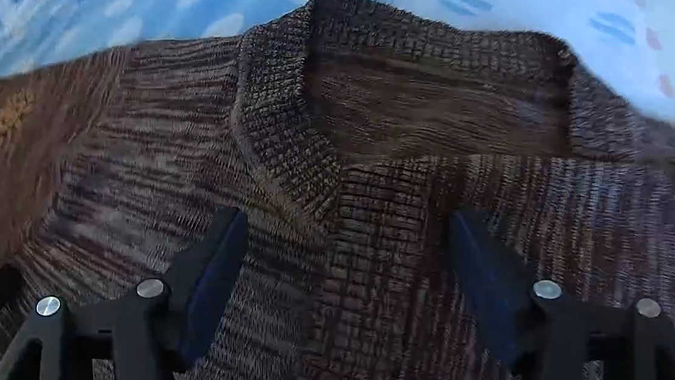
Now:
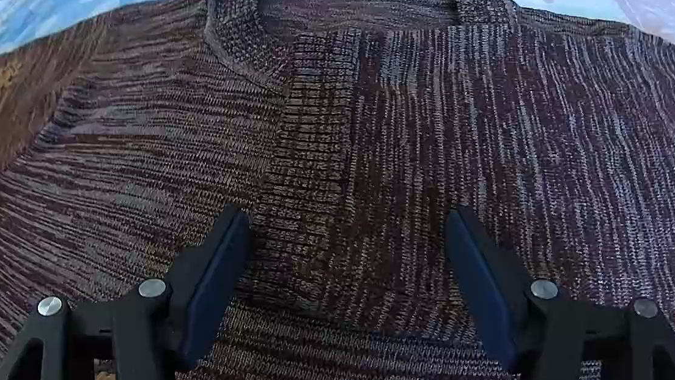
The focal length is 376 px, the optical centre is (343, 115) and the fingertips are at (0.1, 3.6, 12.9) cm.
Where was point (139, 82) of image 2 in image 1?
[149, 182]
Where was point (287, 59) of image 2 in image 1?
[335, 189]
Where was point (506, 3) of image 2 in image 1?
[630, 121]
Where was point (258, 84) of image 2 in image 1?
[295, 228]
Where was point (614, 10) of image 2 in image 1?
out of view
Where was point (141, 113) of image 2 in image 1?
[149, 235]
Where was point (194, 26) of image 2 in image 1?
[219, 100]
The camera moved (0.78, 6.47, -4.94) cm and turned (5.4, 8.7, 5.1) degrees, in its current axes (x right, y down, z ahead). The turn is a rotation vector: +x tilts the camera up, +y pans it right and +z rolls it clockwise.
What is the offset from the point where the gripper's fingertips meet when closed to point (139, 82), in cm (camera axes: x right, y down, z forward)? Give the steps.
Match in image 1: (149, 182)
Lens distortion: too large to triangulate
Depth by eye ≈ 17.1 cm
Right of the camera ≈ -10.4 cm
Down from the camera ≈ -1.7 cm
From the fingertips = (right, down, depth) − fingertips = (-10.4, -1.7, 17.1) − (0.1, 3.6, 12.9) = (-10.5, -5.3, 4.2) cm
Between the fingers? no
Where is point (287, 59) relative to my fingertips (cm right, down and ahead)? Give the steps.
Match in image 1: (335, 189)
Lens distortion: small
Without the rotation = (335, 189) rotated by (-5.4, -8.7, -5.1) degrees = (285, 231)
Parallax in y = 231 − 59 = 172 px
Pixels from centre = 231 − 115 = 116 px
Depth = (focal length × move down − pixels from centre × move ahead) / parallax = (376 × 6.47 − 116 × (-4.94)) / 172 = (2432.72 − (-573.04)) / 172 = 3005.76 / 172 = 17.5 cm
Right of the camera = (x − centre x) × depth / focal length = (287 − 343) × 17.5 / 376 = -2.6 cm
Down from the camera = (y − centre y) × depth / focal length = (59 − 115) × 17.5 / 376 = -2.6 cm
From the fingertips = (right, down, depth) − fingertips = (-2.6, -2.6, 17.5) − (0.1, 3.6, 12.9) = (-2.7, -6.2, 4.6) cm
Between the fingers? no
